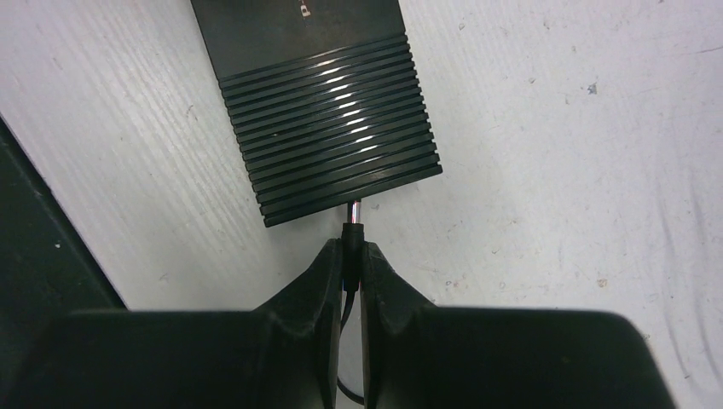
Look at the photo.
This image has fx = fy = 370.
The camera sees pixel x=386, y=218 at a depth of 15.9 cm.
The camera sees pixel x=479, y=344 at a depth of 3.2 cm.
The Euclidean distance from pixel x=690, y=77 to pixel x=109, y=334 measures 24.3 cm.
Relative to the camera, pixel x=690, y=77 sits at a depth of 17.6 cm.
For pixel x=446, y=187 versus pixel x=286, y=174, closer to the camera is pixel x=286, y=174.
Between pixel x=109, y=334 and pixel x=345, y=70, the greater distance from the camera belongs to pixel x=345, y=70.
